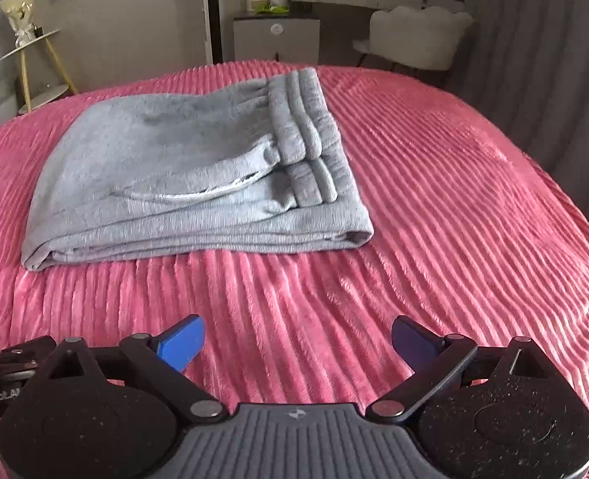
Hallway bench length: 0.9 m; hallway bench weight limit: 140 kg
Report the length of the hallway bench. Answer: 0.9 m
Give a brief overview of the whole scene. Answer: A folded grey garment lies on a pinkish-red ribbed cover, with a black two-fingered gripper in the foreground. Behind it are a small table with gold-coloured legs, a grey cabinet, a pale chair and a dark grey curtain.
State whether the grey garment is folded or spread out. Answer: The grey garment is folded into a compact, roughly rectangular bundle.
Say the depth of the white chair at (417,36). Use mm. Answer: approx. 1044 millimetres
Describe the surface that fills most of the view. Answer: It is a pinkish-red, ribbed fabric surface that looks like a bed cover.
